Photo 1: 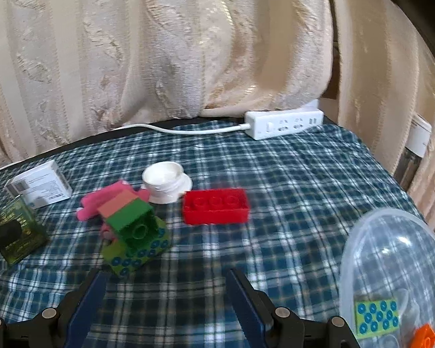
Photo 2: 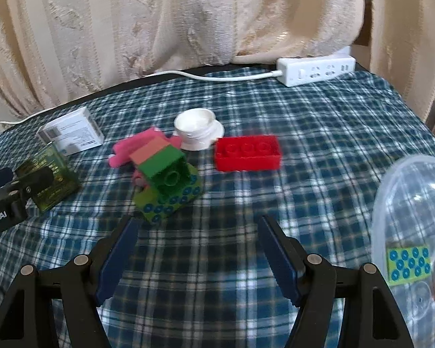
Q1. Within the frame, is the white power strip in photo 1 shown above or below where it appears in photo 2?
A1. below

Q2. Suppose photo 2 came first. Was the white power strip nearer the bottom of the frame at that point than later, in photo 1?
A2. no

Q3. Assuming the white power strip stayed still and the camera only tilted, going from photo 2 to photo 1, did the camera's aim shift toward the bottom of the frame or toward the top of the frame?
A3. toward the top of the frame

